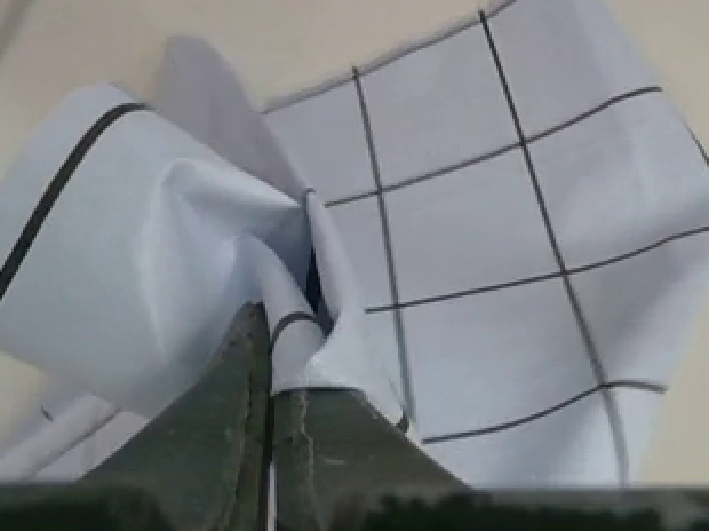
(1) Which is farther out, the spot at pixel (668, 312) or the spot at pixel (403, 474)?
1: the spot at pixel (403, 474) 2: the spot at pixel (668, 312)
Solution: 2
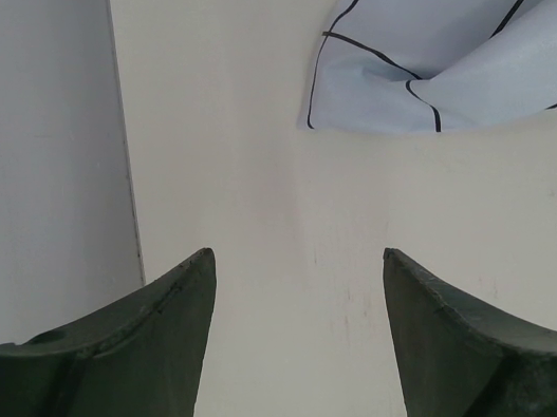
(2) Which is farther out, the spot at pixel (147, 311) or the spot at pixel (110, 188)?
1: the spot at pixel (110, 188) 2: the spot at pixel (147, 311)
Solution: 1
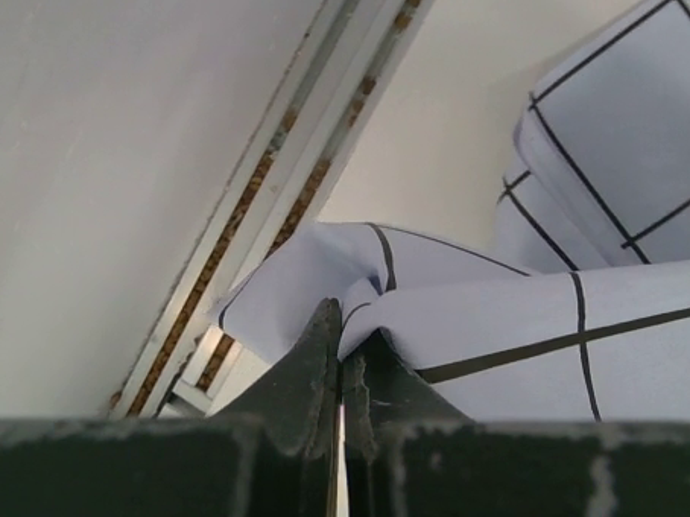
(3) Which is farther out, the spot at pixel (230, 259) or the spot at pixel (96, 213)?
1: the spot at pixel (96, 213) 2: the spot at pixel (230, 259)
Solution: 2
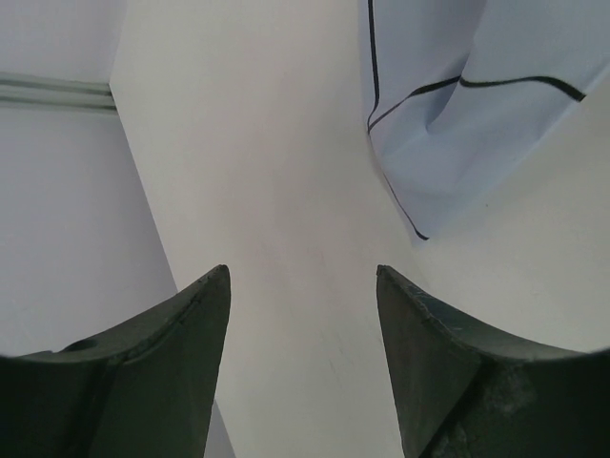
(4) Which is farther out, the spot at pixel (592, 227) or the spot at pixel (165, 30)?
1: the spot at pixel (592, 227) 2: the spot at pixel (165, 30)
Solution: 2
